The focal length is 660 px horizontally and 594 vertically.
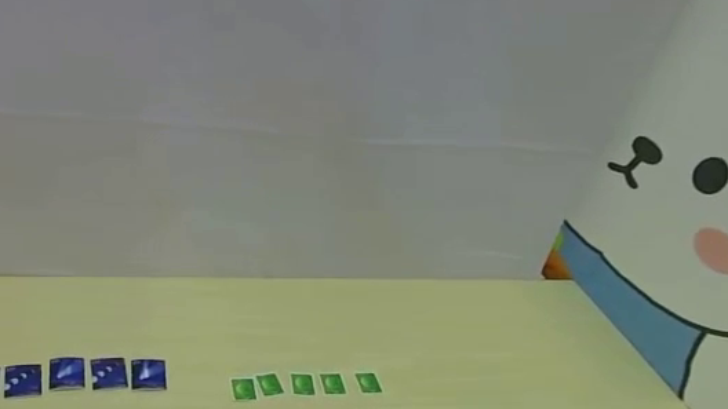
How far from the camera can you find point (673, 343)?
2.442 feet

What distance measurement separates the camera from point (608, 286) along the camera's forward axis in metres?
0.829

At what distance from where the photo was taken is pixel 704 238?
28.42 inches

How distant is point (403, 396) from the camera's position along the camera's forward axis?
0.641m

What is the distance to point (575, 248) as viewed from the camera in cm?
85.4

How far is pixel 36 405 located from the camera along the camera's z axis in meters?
0.514
